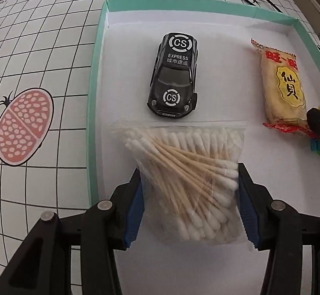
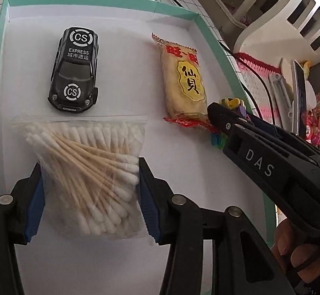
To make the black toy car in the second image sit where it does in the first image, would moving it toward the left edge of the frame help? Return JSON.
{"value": "no"}
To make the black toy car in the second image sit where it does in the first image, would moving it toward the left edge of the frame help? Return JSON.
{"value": "no"}
